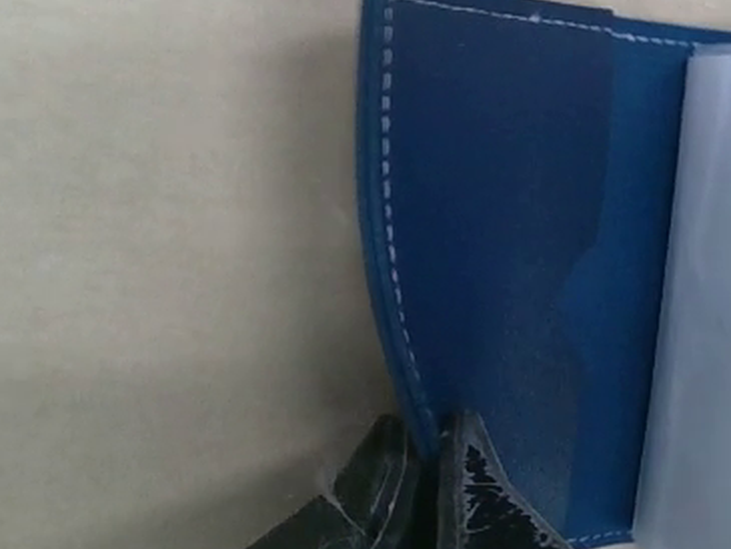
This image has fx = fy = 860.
Taking depth into account, what's the distance between the point at (149,289) and the point at (367,115)? Tell me briefly.
Answer: roughly 4.2 cm
Is the point at (3,467) at less than 20 cm from the camera?
Answer: Yes
Determine the distance from the point at (3,467) to the point at (463,245). Tell me briefly.
Answer: Roughly 7.7 cm.
In this picture, how far from the camera is the point at (429,161)? Tell me briefly.
Answer: Somewhere near 13.7 cm.
